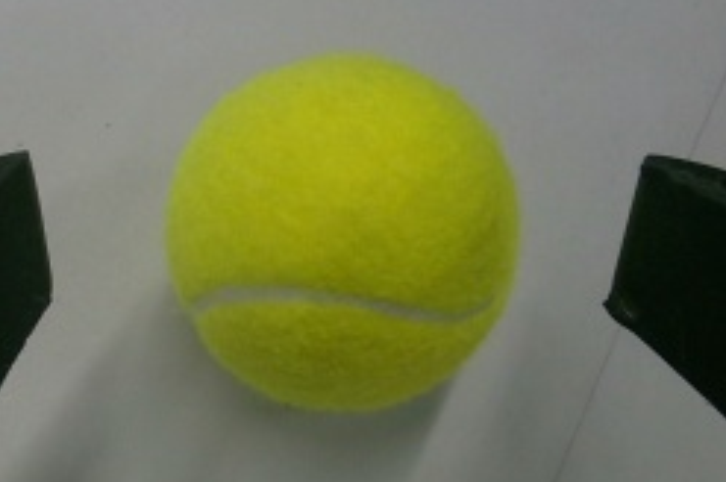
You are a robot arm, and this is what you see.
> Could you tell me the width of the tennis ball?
5.8 cm.
